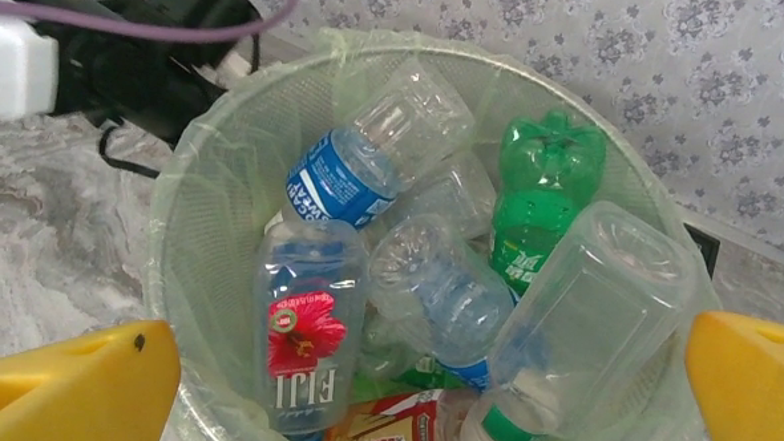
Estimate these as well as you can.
Input: How far should you strafe to line up with the green bottle at (550, 157)? I need it in millimeters.
Output: right: 68 mm
Input: Give the along-axis distance from the fingertip plane to the green bottle at (550, 157). I need it in millimeters.
Output: roughly 185 mm
